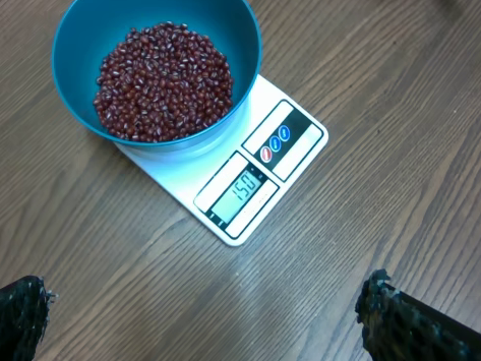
Distance between end-effector fingertips and the kitchen scale at column 293, row 128? Round it. Don't use digits.
Twenty-six centimetres
Tell me the sideways offset of the small grey display at column 239, row 188 relative to the end effector. Round it. Don't use digits.
Three centimetres right
Given the wrist camera frame, should the end effector be moved up or down to point directly at the beans at column 164, row 78?
Up
From the tips of the fingers, how far forward along the approach axis is the small grey display at column 239, row 188? Round it. Don't use digits.
Twenty-one centimetres
The beans at column 164, row 78 sit on which side of the fingers, left or right?
Left
How much farther forward along the gripper's pointing direction is the beans at column 164, row 78 than the fingertips? Round it. Don't use digits.
Twenty-five centimetres
